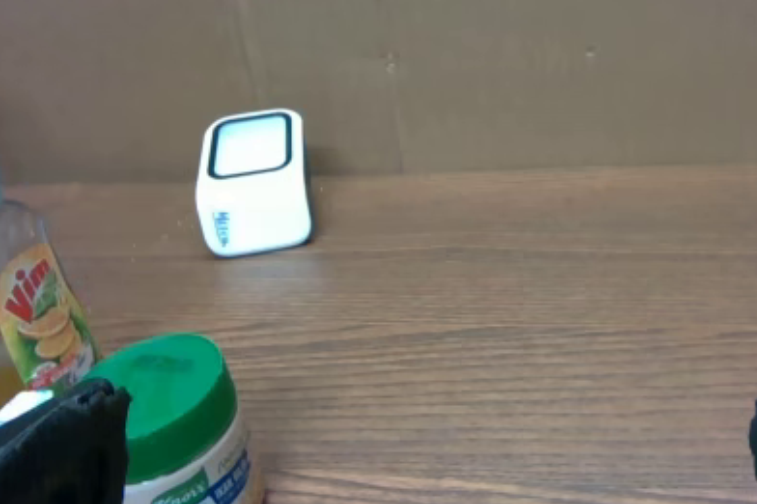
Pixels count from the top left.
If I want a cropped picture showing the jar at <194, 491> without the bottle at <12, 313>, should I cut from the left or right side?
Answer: left
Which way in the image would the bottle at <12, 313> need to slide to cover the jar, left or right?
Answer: right
